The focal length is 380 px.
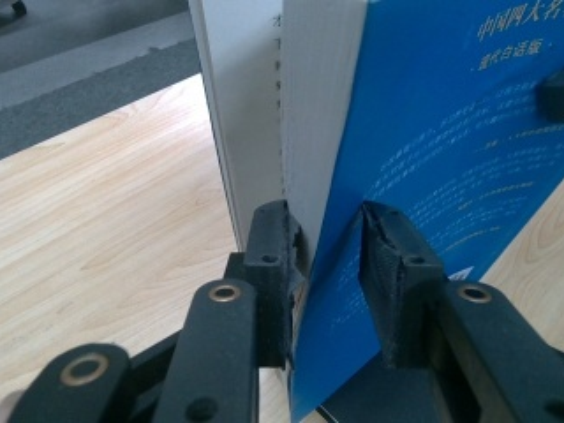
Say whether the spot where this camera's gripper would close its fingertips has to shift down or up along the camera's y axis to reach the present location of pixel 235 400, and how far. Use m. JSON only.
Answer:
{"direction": "down", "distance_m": 0.017}

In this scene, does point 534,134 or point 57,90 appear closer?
point 534,134

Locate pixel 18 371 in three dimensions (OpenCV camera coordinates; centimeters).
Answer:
(-21.1, 12.8, 30.5)

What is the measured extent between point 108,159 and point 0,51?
4.833 ft

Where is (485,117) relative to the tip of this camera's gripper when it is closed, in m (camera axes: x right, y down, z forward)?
(0.060, -0.040, 0.018)

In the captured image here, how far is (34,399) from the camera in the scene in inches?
2.01

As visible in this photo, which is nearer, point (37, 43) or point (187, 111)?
point (187, 111)

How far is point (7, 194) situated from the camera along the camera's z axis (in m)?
0.40

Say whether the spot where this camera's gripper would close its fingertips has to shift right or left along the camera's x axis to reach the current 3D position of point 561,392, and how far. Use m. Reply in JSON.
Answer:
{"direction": "right", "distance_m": 0.024}

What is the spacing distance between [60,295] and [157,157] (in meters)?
0.18

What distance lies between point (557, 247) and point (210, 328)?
1.527 ft

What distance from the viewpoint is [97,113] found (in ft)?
4.32

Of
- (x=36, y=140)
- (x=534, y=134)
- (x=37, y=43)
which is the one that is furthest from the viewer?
(x=37, y=43)

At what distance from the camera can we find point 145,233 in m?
0.38

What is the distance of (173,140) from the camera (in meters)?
0.46

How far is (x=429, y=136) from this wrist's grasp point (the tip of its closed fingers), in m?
0.05

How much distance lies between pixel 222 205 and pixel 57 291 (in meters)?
0.17

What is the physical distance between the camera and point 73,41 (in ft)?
5.07

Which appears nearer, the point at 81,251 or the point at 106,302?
the point at 106,302

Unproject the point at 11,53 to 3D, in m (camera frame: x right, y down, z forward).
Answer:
(-1.041, -0.607, 1.470)

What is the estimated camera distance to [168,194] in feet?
1.36

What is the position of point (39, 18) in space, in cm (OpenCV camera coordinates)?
(-102.4, -81.6, 161.4)

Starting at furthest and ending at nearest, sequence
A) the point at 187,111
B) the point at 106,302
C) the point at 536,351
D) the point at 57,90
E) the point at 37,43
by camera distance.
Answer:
the point at 37,43
the point at 57,90
the point at 187,111
the point at 106,302
the point at 536,351

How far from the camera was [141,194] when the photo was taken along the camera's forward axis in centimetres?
41.1

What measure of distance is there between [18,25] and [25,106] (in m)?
0.52

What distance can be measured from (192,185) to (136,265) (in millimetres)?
107

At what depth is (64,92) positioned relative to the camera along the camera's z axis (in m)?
1.37
